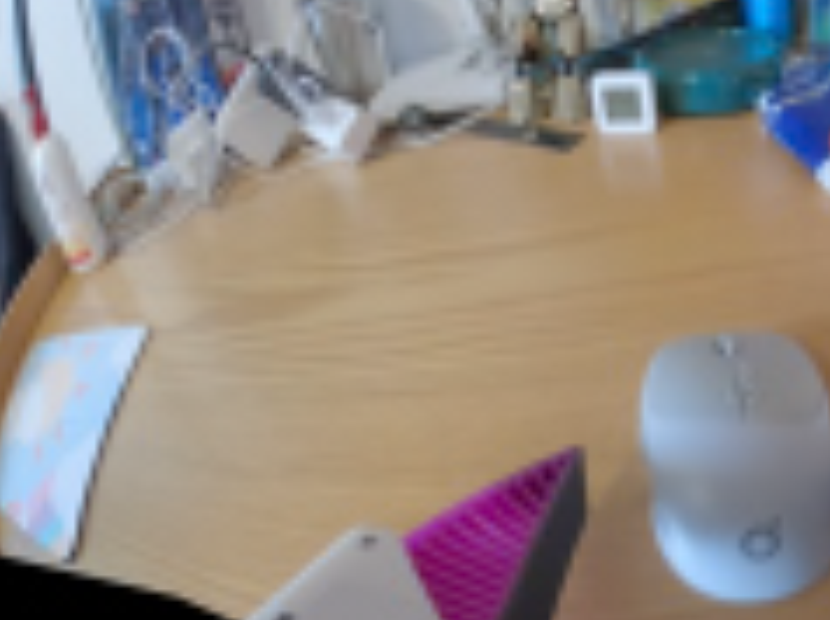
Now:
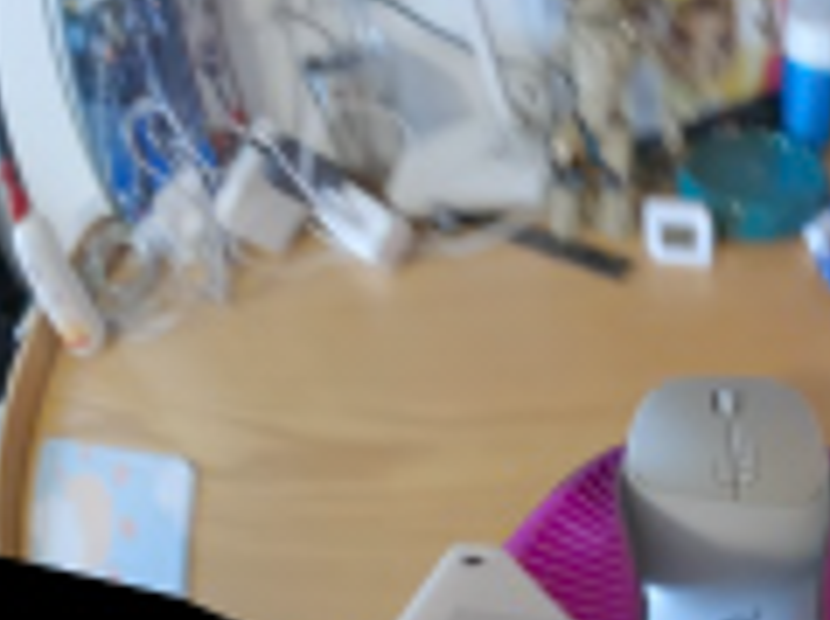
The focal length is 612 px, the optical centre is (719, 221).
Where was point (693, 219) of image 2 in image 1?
[636, 84]
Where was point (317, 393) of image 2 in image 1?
[270, 259]
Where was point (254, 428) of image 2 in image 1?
[210, 293]
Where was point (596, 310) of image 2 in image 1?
[538, 174]
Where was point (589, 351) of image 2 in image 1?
[522, 204]
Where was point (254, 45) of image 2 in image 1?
out of view
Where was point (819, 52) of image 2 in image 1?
out of view
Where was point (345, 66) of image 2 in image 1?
out of view
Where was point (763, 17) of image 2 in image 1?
out of view
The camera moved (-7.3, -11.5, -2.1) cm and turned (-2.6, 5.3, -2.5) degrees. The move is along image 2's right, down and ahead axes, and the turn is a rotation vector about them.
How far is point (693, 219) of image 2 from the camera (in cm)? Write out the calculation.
Same point in image 1: (636, 84)
Lens distortion: small
Without the rotation = (636, 84) rotated by (2.6, -5.3, 2.5) degrees = (583, 47)
Disparity in y = 47 - 219 = -172 px
Pixels from centre = 47 - 221 = -174 px
Depth = (focal length · move down - pixels from centre · move ahead) / disparity = (612 · (-11.5) - (-174) · (-2.1)) / (-172) = (-7038 - 365.4) / (-172) = -7403.4 / (-172) = 43.0 cm
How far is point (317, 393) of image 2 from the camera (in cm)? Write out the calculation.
Same point in image 1: (270, 259)
Lens distortion: too large to triangulate
Estimated depth ≈ 32.4 cm
